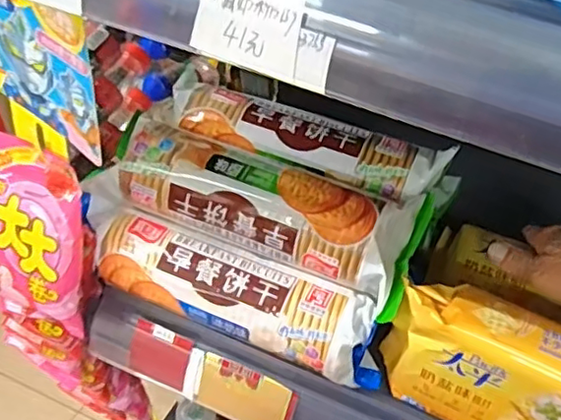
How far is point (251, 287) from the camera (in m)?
0.378
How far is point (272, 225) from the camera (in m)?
0.363
